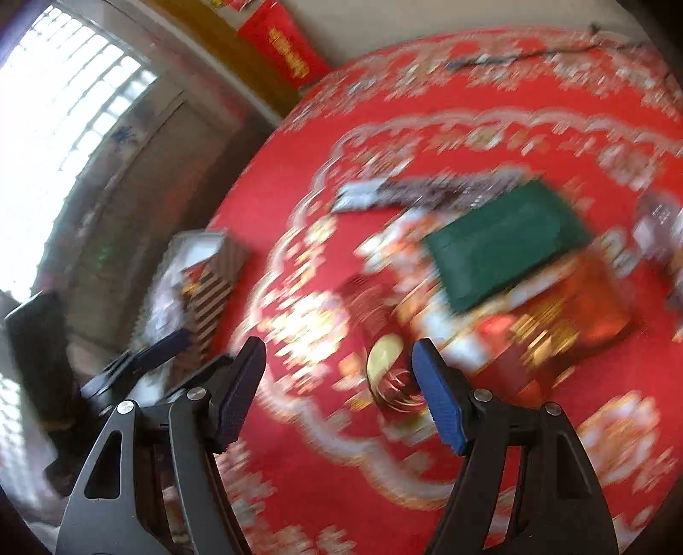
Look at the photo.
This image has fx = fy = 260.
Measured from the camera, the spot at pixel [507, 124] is 0.146 metres away.
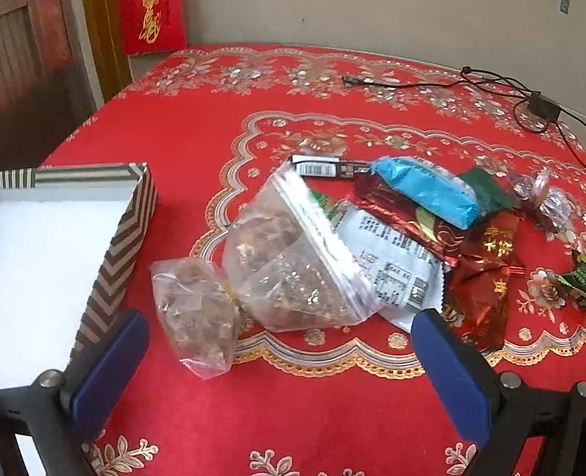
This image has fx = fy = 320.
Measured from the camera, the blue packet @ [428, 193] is 0.182 metres away.
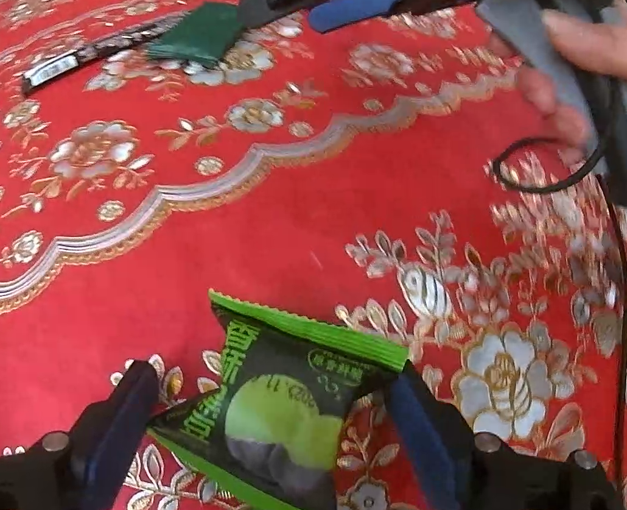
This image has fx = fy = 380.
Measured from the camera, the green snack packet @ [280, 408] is 0.097 metres away.
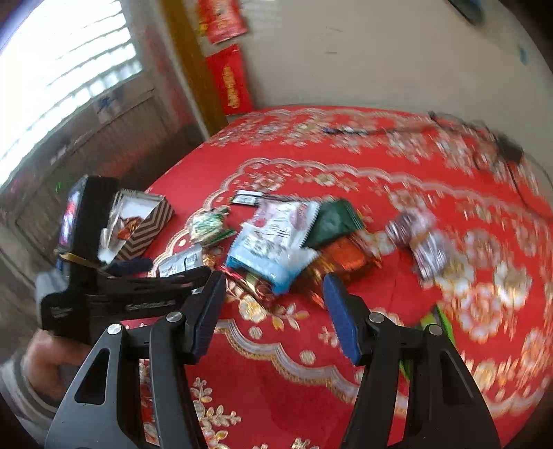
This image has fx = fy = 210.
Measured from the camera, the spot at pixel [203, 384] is 0.145 metres away.
